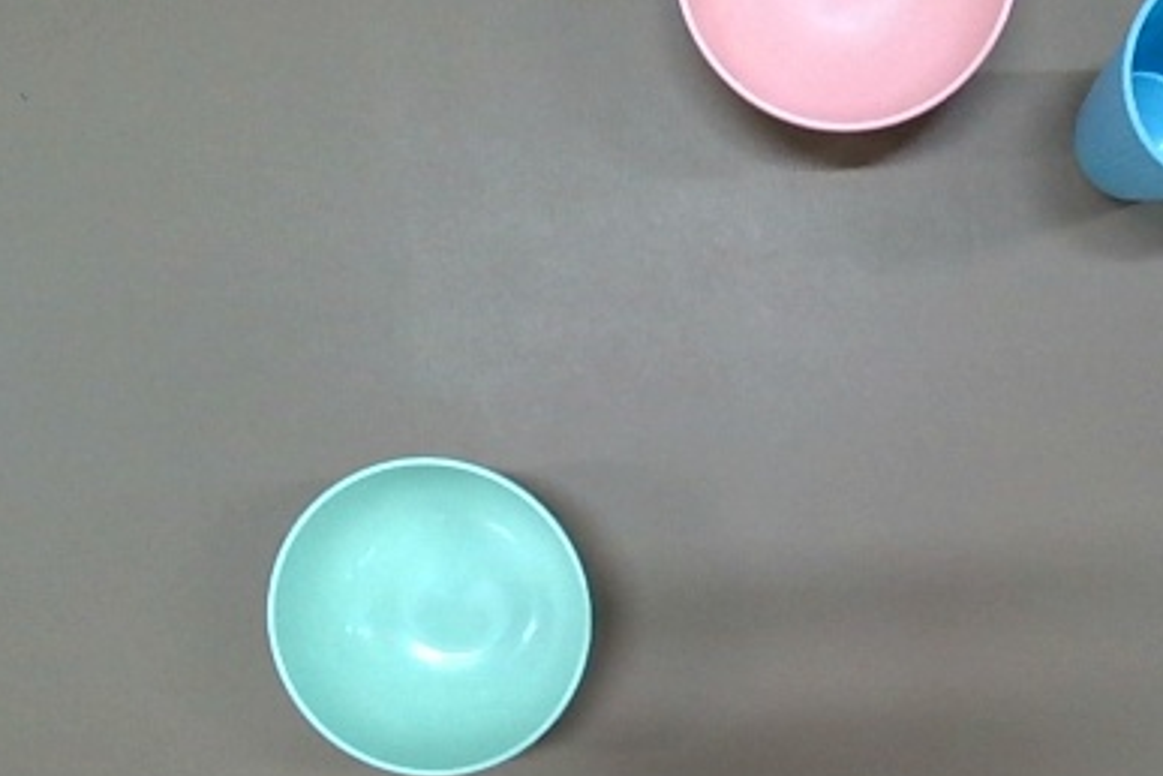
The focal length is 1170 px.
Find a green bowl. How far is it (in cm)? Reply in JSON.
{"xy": [428, 603], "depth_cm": 53.3}
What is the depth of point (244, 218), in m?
0.517
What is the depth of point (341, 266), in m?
0.520
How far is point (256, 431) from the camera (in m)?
0.530
